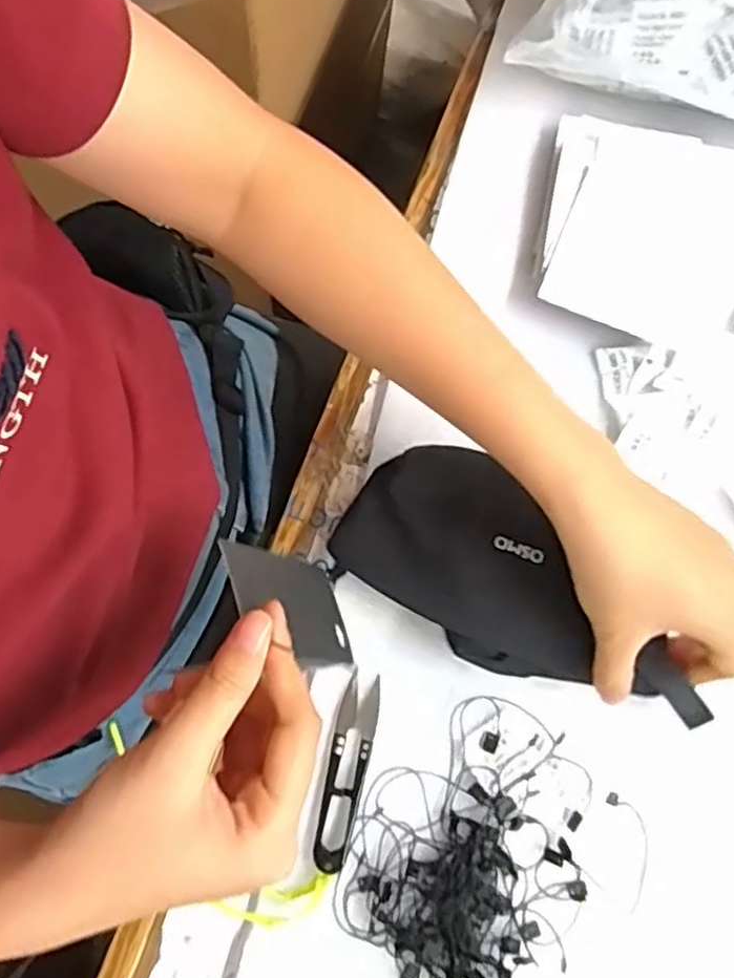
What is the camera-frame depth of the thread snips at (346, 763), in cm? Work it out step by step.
Edges: (371, 682), (330, 877)
Real size across the view ≈ 11.0 cm
Size in pixels = √((371 − 330)² + (877 − 682)²) = 199 px
Focal length ≈ 710 px
Distance = focal length × real size ÷ size in pixels = 710 × 11.0 ÷ 199 = 39.2 cm
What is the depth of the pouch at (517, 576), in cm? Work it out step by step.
Edges: (367, 479), (711, 721)
Real size across the view ≈ 23.0 cm
Size in pixels = √((711 − 367)² + (721 − 479)²) = 421 px
Distance = focal length × real size ÷ size in pixels = 710 × 23.0 ÷ 421 = 38.8 cm
